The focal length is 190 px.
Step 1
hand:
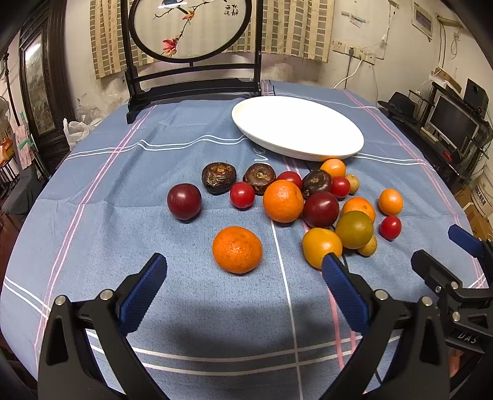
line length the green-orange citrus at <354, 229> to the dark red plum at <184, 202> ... 6.6 inches
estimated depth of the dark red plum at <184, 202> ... 7.4 inches
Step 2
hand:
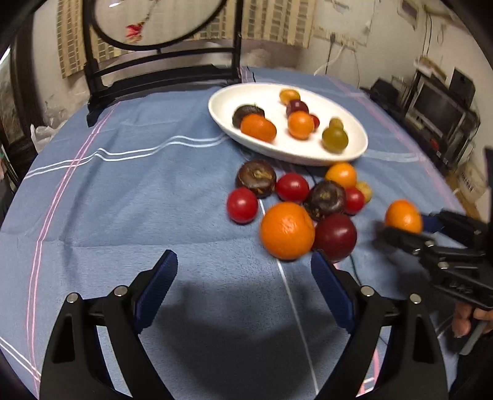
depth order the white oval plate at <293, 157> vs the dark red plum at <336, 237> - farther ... the white oval plate
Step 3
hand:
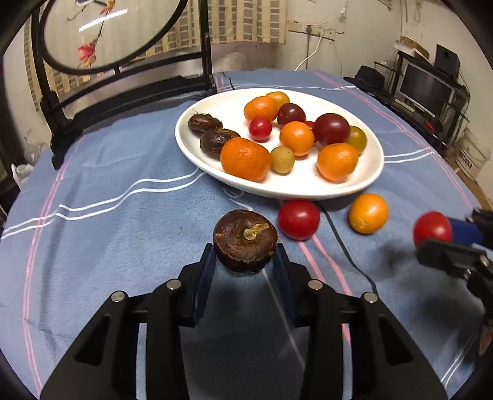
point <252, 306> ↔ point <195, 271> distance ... 1.9 inches
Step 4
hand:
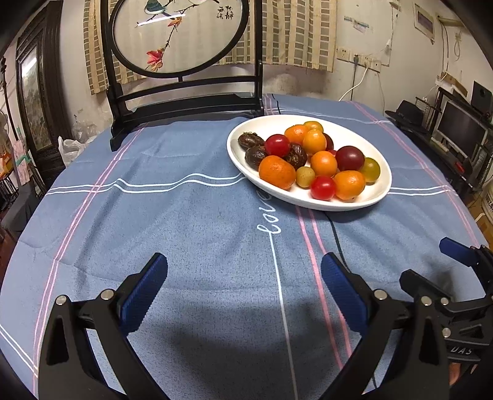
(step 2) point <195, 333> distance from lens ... 4.3 inches
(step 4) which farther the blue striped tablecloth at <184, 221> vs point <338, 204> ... the blue striped tablecloth at <184, 221>
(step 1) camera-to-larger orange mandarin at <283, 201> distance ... 7.2 inches
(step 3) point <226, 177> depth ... 5.4 inches
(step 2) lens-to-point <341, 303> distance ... 2.7 inches
